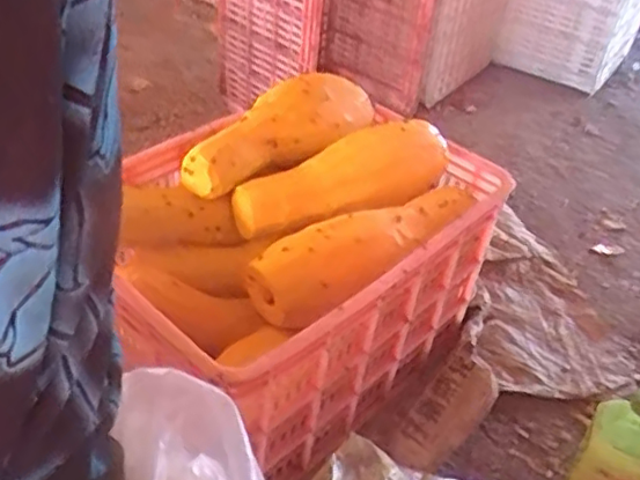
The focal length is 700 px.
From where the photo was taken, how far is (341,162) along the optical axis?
865mm

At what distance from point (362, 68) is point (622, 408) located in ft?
3.283

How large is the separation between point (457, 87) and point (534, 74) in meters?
0.259

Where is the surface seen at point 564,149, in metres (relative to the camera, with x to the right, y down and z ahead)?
(0.510, -0.188, 1.481)

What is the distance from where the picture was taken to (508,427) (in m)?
0.945

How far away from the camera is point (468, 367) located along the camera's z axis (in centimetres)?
91.0

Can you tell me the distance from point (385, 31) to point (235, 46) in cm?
32.0

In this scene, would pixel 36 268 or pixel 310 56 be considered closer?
pixel 36 268

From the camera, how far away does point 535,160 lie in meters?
1.482

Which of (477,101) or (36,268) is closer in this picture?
(36,268)

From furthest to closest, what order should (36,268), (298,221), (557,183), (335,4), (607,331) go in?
(335,4), (557,183), (607,331), (298,221), (36,268)

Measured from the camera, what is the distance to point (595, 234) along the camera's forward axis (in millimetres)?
1287

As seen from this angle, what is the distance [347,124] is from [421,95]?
27.54 inches

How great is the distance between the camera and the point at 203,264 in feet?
2.866

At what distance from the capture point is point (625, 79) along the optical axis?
1.758 metres

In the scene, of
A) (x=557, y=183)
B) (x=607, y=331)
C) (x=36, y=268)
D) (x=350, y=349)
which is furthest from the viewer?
(x=557, y=183)

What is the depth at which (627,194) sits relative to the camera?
1.369 meters

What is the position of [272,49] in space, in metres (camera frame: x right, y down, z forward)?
(-0.087, -0.350, 1.298)

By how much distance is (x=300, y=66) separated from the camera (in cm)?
125.4

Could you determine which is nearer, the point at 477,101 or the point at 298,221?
the point at 298,221

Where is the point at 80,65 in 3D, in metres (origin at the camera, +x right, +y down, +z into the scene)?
(-0.069, -0.050, 0.202)

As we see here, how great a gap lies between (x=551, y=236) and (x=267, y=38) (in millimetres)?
626

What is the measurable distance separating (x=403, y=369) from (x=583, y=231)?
1.835ft
